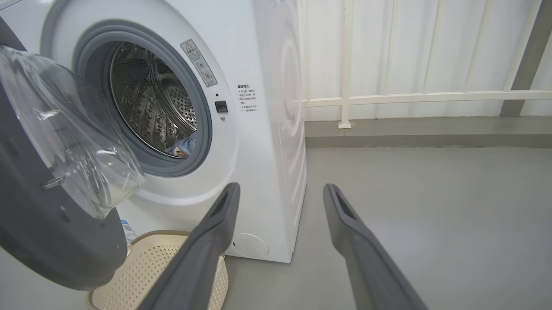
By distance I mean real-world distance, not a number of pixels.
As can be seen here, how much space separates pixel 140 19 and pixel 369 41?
3.147 ft

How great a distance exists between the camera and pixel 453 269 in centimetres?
48.0

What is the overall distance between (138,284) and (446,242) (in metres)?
0.820

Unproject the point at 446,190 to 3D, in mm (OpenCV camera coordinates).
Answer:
(590, 127, 715)

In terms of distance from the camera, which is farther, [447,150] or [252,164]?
[447,150]

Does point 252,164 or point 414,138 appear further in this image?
point 414,138

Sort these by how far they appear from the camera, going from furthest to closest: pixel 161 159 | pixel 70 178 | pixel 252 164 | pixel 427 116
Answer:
1. pixel 427 116
2. pixel 161 159
3. pixel 252 164
4. pixel 70 178

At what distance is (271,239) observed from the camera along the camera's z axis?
0.505 m

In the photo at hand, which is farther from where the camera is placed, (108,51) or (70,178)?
(108,51)

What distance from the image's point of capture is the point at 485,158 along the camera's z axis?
836 mm

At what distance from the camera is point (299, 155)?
638 mm

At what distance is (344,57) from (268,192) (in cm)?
81.8

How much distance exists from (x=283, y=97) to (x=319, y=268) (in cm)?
43.4

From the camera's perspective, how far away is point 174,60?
1.182 ft

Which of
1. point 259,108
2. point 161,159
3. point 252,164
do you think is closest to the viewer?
point 259,108

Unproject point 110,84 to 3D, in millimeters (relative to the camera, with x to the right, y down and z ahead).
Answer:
(-386, -163, 481)

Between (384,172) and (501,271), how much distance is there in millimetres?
449

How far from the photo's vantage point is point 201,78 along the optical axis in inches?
14.48

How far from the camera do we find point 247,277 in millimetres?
541

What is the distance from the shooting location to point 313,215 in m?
0.696

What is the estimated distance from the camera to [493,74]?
0.907 meters

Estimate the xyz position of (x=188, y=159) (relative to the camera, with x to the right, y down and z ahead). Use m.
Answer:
(-0.194, 0.012, 0.466)

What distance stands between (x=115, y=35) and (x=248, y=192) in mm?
375
